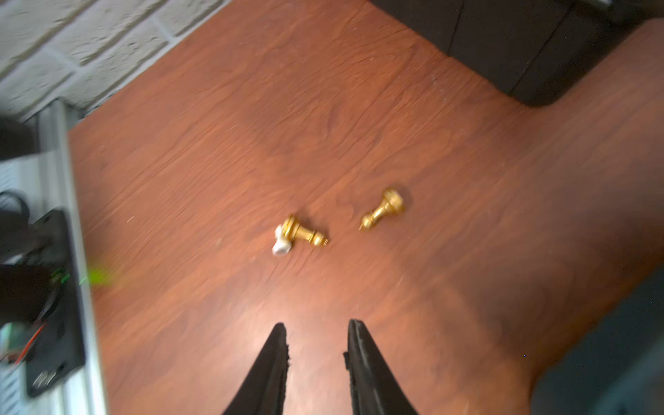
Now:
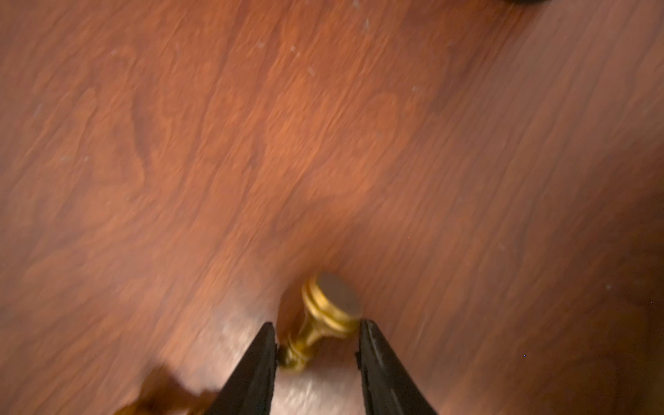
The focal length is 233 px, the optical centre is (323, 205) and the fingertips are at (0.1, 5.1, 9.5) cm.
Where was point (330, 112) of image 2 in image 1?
[416, 130]
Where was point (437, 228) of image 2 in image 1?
[455, 193]
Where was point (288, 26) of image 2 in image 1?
[407, 93]
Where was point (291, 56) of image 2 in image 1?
[404, 105]
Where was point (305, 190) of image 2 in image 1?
[393, 159]
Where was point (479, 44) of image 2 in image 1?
[500, 118]
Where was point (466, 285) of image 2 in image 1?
[463, 224]
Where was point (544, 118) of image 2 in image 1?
[529, 159]
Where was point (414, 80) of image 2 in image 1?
[462, 126]
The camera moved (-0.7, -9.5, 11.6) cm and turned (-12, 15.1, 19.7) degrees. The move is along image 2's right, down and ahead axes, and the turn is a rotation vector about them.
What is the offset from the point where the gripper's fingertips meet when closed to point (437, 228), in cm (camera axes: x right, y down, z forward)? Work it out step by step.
Match in image 1: (455, 193)
Lens distortion: small
Corrected for the turn = (455, 193) rotated by (12, -15.1, -19.7) degrees = (369, 115)
Disparity in y = 115 − 228 = -113 px
Pixels from centre = 115 − 205 = -90 px
Depth = (focal length × move down − pixels from centre × move ahead) / disparity = (233 × (-9.5) − (-90) × 11.6) / (-113) = (-2213.5 − (-1044)) / (-113) = -1169.5 / (-113) = 10.3 cm
Right of the camera = (x − centre x) × depth / focal length = (437 − 323) × 10.3 / 233 = 5.0 cm
Down from the camera = (y − centre y) × depth / focal length = (228 − 205) × 10.3 / 233 = 1.0 cm
From the fingertips = (right, down, depth) − fingertips = (5.0, 1.0, 10.3) − (0.1, 5.1, 9.5) = (4.9, -4.1, 0.8) cm
Between the fingers? no
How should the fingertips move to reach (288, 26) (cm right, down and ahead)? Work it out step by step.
Match in image 1: (407, 93)
Lens distortion: small
Corrected for the turn = (407, 93) rotated by (12, -15.1, -19.7) degrees = (295, 17)
Disparity in y = 17 − 26 = -9 px, too small to triangulate
Depth by eye ≈ 11.1 cm
Right of the camera ≈ -1.6 cm
Down from the camera ≈ -7.9 cm
From the fingertips = (right, down, depth) − fingertips = (-1.6, -7.9, 11.1) − (0.1, 5.1, 9.5) = (-1.7, -13.0, 1.6) cm
Between the fingers? no
